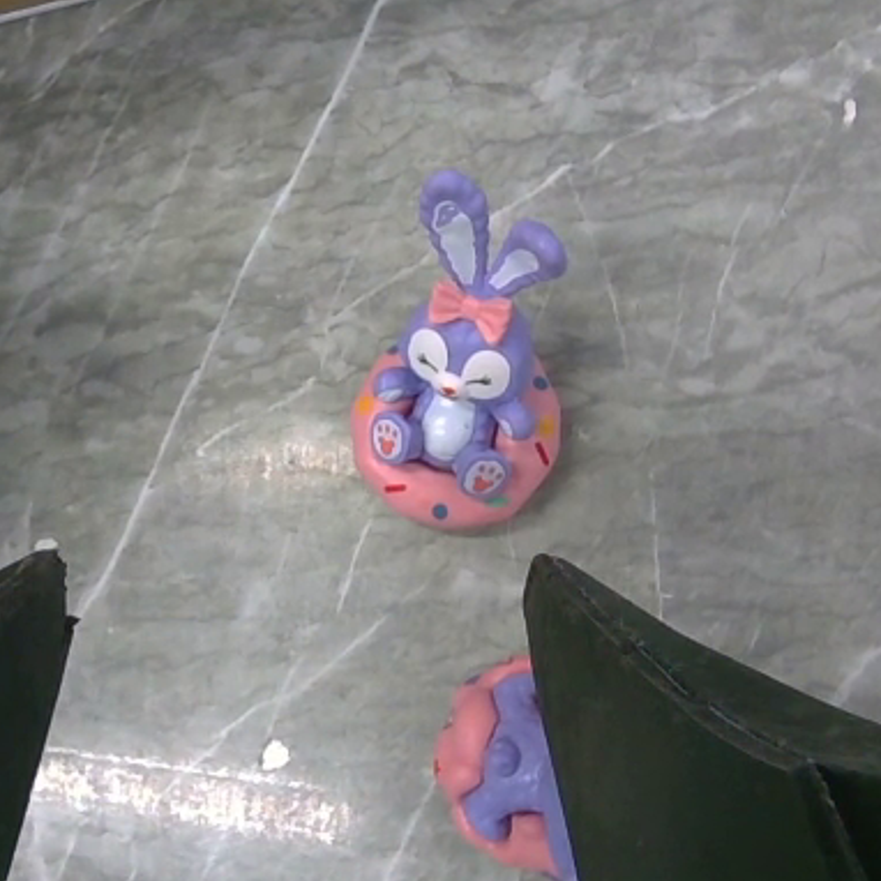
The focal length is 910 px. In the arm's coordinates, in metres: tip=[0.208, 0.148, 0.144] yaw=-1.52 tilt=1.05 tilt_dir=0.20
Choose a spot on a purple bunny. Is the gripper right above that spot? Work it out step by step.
Purple bunny: at (464, 344)
Where the gripper would land: (429, 592)
Error right in the picture: about 0.018 m
Error up in the picture: about 0.064 m
Picture right, in the arm's axes = (cos(yaw), sin(yaw)) = (cos(-1.52), sin(-1.52)) = (0.051, -0.999)
Picture up, in the arm's axes = (-sin(yaw), cos(yaw)) = (0.999, 0.051)
Move = error right * picture right + error up * picture up = 0.018 * (0.051, -0.999) + 0.064 * (0.999, 0.051) = (0.065, -0.015) m
New position = tip + move = (0.208, 0.148) + (0.065, -0.015) = (0.273, 0.133) m
Distance to move = sqrt(0.065^2 + (-0.015)^2) = 0.067 m
Lined up (within 0.02 m)? 0.067 >= 0.02, so no
